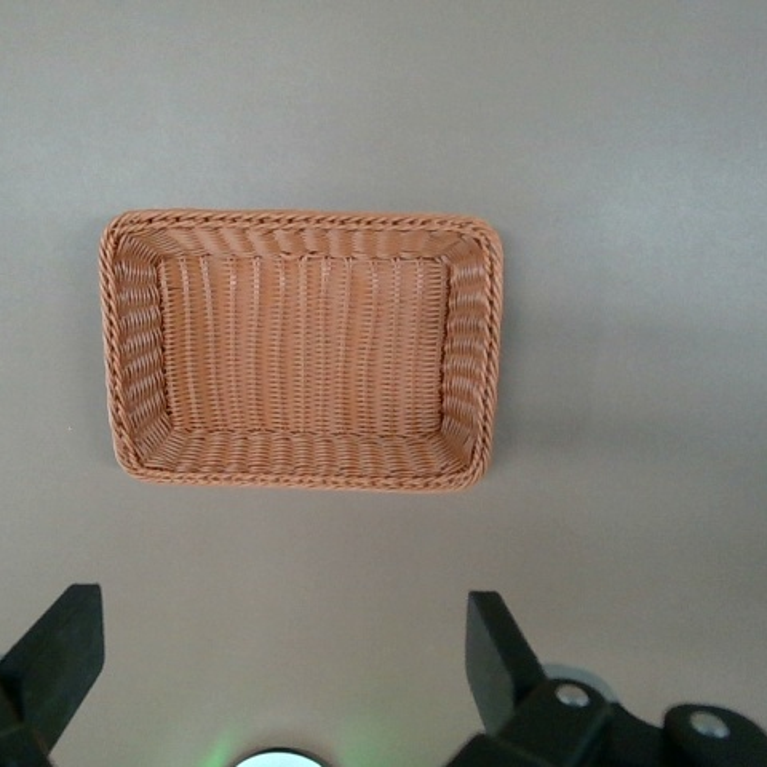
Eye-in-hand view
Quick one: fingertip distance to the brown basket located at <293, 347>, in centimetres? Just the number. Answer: 44.9
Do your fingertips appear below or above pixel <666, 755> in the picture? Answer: above
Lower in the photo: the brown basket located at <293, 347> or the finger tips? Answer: the finger tips
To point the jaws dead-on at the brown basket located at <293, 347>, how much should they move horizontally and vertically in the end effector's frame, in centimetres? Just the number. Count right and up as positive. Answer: -2.1, 6.5
